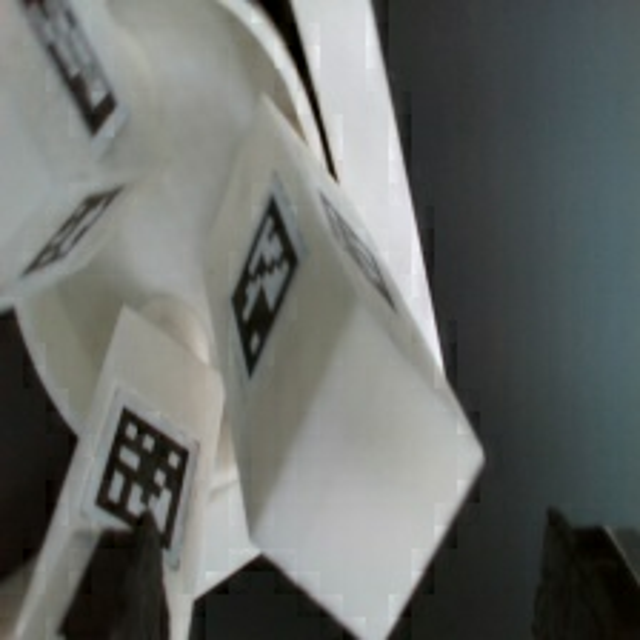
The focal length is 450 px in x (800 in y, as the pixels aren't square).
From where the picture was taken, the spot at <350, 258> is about 3.8 inches away.
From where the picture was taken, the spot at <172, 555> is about 4.7 inches away.
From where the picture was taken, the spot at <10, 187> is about 2.9 inches away.
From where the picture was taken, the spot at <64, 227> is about 3.7 inches away.
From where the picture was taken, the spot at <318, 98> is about 5.4 inches away.
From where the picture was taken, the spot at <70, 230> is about 3.9 inches away.
